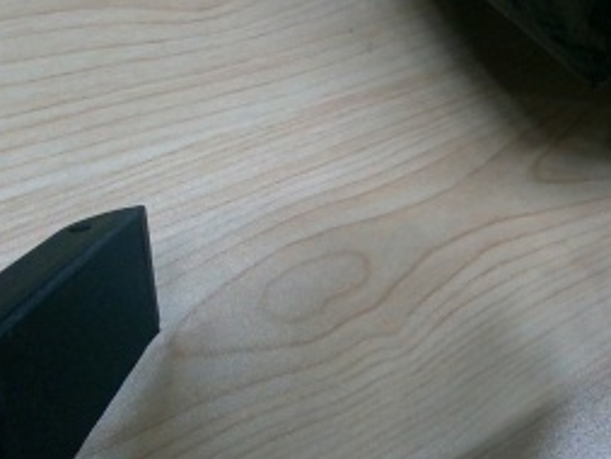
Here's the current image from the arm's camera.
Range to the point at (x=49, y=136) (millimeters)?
The camera is 133 millimeters from the point at (x=49, y=136).

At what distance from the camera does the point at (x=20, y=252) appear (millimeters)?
The depth is 117 millimeters.

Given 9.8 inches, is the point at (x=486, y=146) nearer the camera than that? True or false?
true

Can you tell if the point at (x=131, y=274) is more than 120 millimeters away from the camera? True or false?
false

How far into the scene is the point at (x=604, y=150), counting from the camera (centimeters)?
I'd say 14.1 centimeters.

